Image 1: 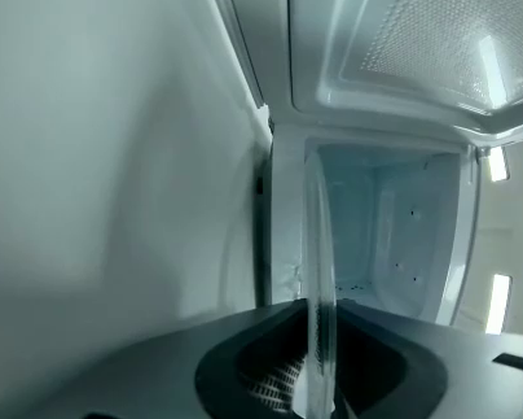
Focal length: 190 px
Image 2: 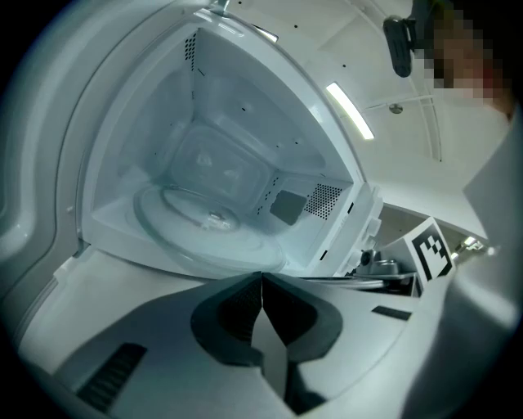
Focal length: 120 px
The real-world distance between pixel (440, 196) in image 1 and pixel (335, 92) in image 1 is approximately 18.7 centimeters.
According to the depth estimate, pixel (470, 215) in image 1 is 13.4 centimeters from the camera.
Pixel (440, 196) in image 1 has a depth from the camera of 16.7 centimeters.
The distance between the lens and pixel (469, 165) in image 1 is 12.9 centimeters.
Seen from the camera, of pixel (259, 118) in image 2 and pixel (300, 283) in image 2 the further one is pixel (259, 118) in image 2.
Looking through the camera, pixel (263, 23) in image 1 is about 6.2 centimeters away.
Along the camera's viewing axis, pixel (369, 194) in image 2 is 19.0 centimeters out.
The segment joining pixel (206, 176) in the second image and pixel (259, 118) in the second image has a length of 21.5 centimeters.
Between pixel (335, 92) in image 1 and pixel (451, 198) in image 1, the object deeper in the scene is pixel (451, 198) in image 1.
